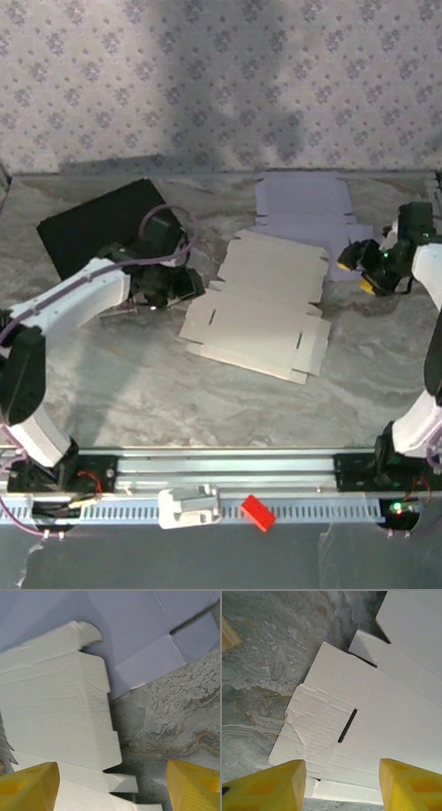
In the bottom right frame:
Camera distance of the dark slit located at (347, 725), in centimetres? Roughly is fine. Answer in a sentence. In camera coordinates, the dark slit located at (347, 725) has a depth of 19 cm.
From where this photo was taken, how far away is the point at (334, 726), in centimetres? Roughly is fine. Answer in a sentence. Relative to the camera, the point at (334, 726) sits at a depth of 19 cm.
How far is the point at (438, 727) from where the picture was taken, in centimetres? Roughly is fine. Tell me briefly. The point at (438, 727) is at a depth of 23 cm.
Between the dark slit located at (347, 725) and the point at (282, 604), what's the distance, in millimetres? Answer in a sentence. The dark slit located at (347, 725) and the point at (282, 604) sit about 126 mm from each other.
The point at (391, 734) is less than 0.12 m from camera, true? No.
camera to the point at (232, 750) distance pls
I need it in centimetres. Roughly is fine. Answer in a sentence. The camera is separated from the point at (232, 750) by 16 cm.
